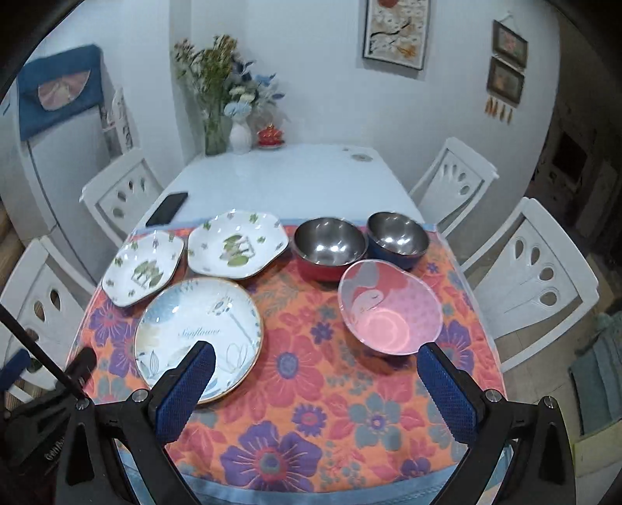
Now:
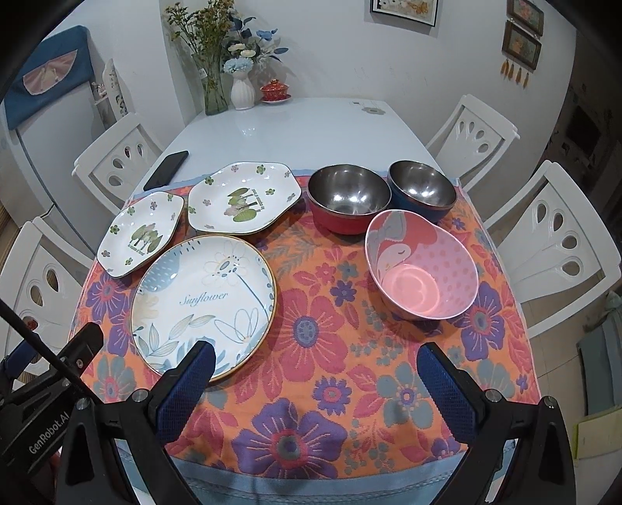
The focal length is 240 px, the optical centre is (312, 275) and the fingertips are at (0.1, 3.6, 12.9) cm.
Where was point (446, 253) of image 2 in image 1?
[415, 297]
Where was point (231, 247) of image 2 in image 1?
[225, 289]
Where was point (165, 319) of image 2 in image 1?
[164, 347]
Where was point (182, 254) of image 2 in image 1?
[181, 292]
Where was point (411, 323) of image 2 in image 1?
[381, 359]
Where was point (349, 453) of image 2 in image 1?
[324, 470]
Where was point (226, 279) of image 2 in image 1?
[220, 317]
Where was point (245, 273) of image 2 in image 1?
[237, 313]
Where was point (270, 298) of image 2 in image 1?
[258, 335]
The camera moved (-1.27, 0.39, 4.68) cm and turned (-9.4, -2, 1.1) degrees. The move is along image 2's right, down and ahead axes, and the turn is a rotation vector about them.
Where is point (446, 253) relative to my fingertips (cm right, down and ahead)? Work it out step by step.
In image 1: (415, 297)
Lens distortion: too large to triangulate
Depth by eye ~ 28.0 cm
Right of the camera ~ 17.6 cm
Down from the camera ~ -2.9 cm
From the fingertips = (right, down, depth) - fingertips = (17.6, -2.9, 28.0) - (0.1, 3.6, 12.9) = (17.5, -6.5, 15.1) cm
Between the fingers? no
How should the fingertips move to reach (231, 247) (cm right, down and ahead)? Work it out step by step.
In image 1: (225, 289)
Lens distortion: small
With the camera's turn undone = (225, 289) rotated by (9.4, 2, -1.1) degrees = (234, 251)
Parallax in y = 251 - 247 = 4 px, too small to triangulate
Depth by eye ~ 31.3 cm
Right of the camera ~ -11.0 cm
Down from the camera ~ -3.8 cm
From the fingertips = (right, down, depth) - fingertips = (-11.0, -3.8, 31.3) - (0.1, 3.6, 12.9) = (-11.1, -7.4, 18.4) cm
Between the fingers? no
